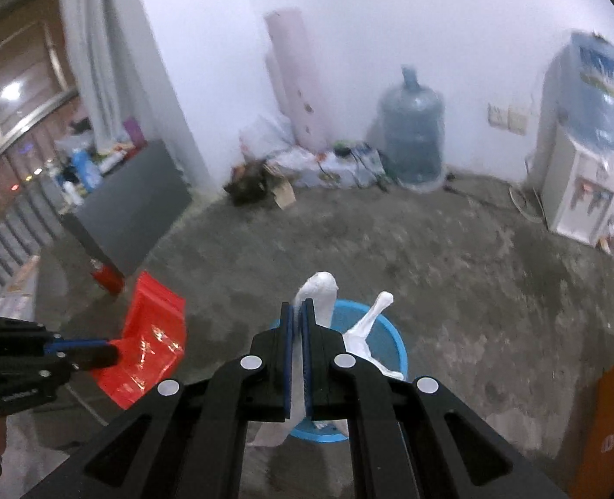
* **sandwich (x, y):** no sandwich visible
